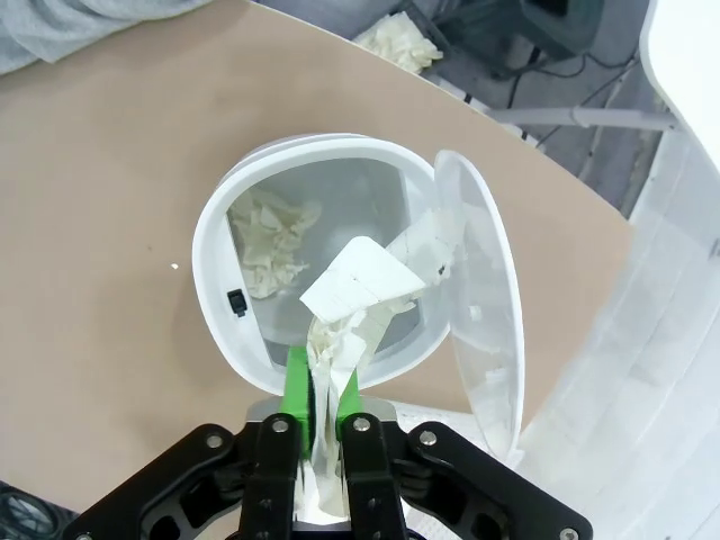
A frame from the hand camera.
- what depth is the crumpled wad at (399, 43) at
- 99.4 centimetres
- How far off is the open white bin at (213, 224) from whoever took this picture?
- 17.2 centimetres
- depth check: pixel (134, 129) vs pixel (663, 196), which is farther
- Pixel (663, 196)
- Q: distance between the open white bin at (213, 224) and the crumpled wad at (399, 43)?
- 104.7 centimetres
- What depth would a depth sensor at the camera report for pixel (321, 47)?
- 27.0 centimetres
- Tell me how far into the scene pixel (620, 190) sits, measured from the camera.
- 143.6 centimetres
